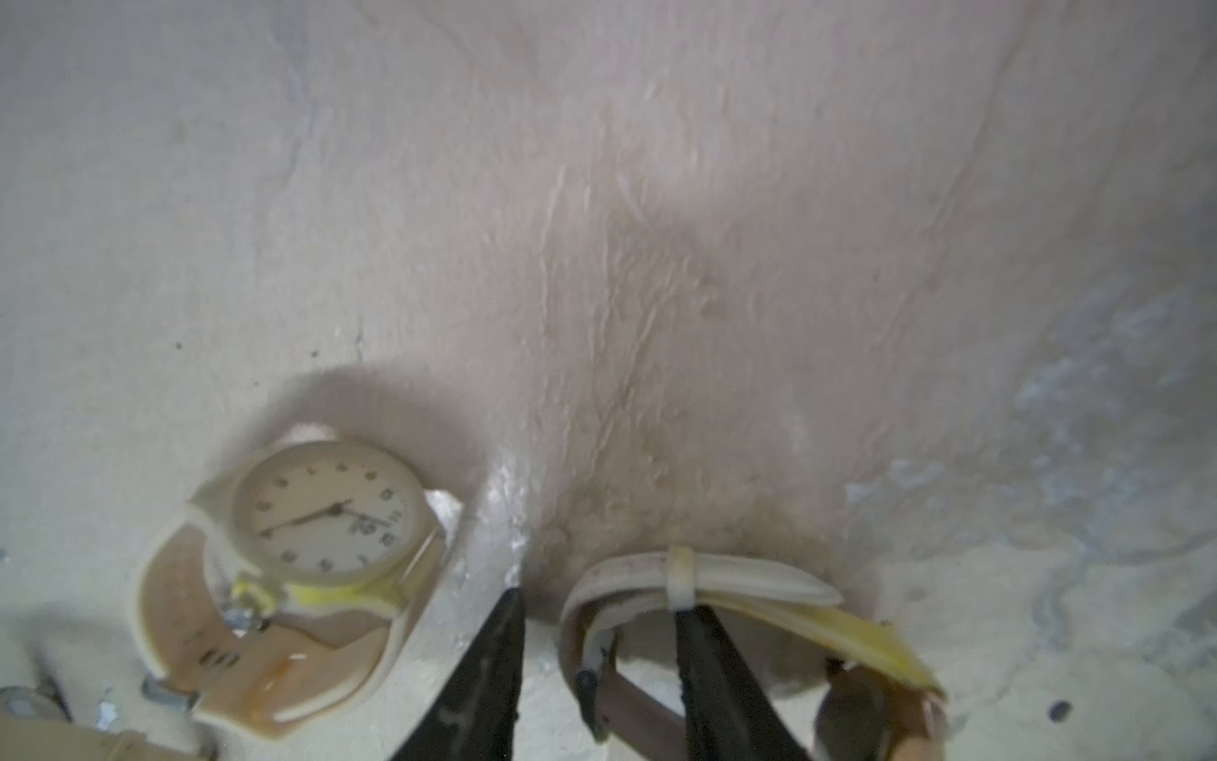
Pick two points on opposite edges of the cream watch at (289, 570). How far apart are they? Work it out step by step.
Physical size ≈ 6.5 cm
Edge pixels: (219, 725), (348, 441)
Apparent size = √((348 − 219)² + (725 − 441)²) = 312 px
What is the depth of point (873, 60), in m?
0.071
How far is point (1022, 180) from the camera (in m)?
0.074
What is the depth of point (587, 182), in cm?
7.9
